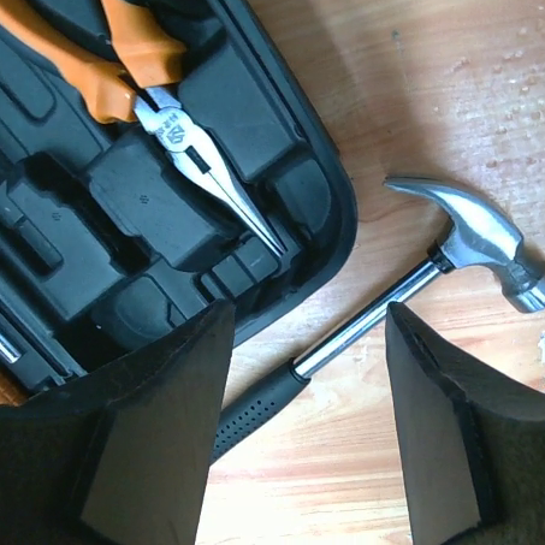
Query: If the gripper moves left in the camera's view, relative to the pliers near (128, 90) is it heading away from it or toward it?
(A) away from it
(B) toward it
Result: B
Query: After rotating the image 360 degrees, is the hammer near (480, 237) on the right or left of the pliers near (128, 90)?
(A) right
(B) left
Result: A
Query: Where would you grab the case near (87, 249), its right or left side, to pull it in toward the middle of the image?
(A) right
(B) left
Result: A
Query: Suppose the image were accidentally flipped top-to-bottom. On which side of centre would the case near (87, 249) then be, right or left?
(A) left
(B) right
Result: A
